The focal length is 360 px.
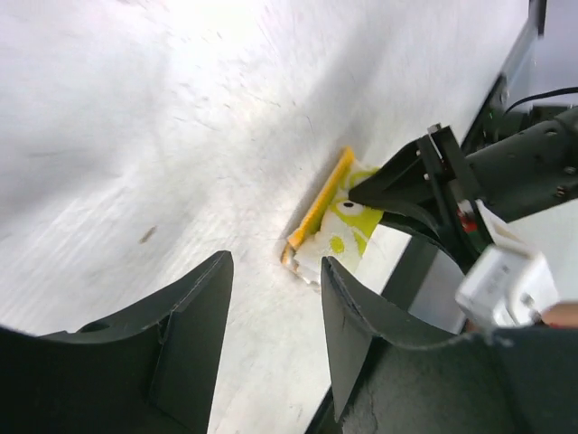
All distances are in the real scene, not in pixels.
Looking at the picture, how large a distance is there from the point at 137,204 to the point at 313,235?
0.158 m

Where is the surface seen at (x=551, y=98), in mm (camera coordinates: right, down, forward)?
(605, -281, 803)

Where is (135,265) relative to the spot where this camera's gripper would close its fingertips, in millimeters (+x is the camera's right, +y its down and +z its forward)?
(-87, 10, 65)

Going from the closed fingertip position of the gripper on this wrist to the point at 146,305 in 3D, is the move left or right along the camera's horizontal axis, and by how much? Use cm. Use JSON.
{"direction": "left", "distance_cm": 3.0}

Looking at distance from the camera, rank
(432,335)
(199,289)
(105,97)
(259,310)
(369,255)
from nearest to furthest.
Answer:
(432,335)
(199,289)
(105,97)
(259,310)
(369,255)

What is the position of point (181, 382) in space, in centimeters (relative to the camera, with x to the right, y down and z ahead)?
(-2.6, 3.9, 8.6)

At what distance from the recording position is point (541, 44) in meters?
0.737

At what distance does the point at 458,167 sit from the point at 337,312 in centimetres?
18.4

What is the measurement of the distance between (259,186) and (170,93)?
97 mm

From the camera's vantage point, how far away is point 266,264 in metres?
0.304

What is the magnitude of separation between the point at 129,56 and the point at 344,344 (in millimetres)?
174

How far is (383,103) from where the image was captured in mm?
370

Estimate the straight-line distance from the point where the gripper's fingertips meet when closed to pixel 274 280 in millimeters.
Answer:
172

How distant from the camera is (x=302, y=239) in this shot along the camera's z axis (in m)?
0.315

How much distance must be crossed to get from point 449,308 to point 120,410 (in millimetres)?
889

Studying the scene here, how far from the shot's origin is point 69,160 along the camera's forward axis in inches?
6.79

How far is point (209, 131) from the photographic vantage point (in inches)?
8.94

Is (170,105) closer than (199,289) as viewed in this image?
No

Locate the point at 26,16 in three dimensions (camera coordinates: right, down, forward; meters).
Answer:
(-0.108, -0.085, 0.146)

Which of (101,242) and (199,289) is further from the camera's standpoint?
(101,242)

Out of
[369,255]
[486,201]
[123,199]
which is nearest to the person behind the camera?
[123,199]

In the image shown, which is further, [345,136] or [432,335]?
[345,136]

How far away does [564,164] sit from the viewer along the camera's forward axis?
0.221 metres

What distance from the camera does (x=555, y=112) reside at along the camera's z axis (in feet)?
1.709

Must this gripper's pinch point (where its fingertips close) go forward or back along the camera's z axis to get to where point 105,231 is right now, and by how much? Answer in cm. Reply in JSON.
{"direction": "forward", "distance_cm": 4.5}

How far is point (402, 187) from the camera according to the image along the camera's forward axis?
288 millimetres

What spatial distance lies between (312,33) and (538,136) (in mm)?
175
